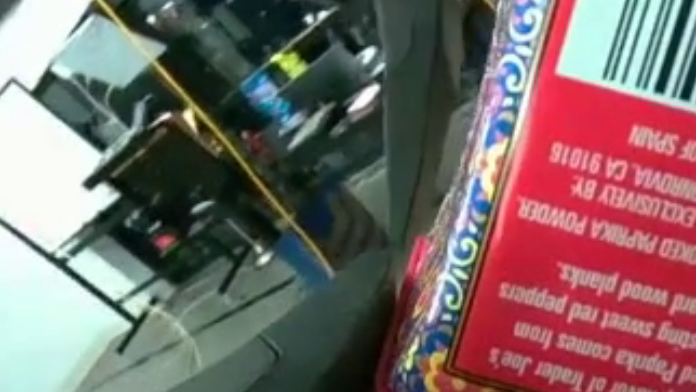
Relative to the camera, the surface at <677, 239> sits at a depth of 6.3 centimetres.
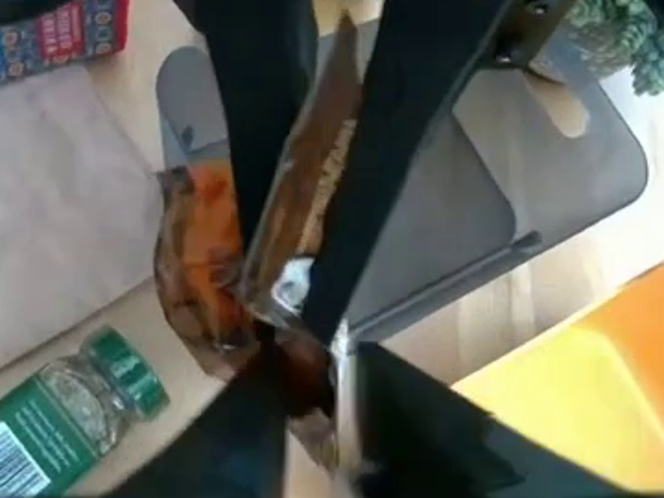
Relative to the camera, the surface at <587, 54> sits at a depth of 35.5 centimetres.
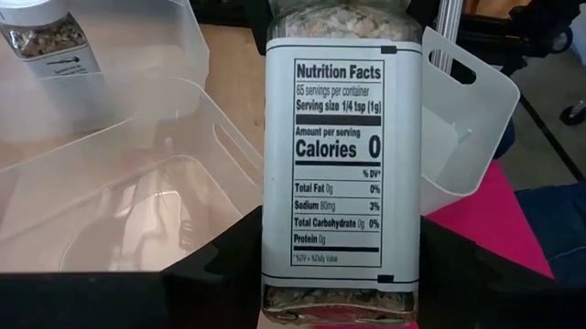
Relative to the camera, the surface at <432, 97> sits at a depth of 35.1 centimetres.
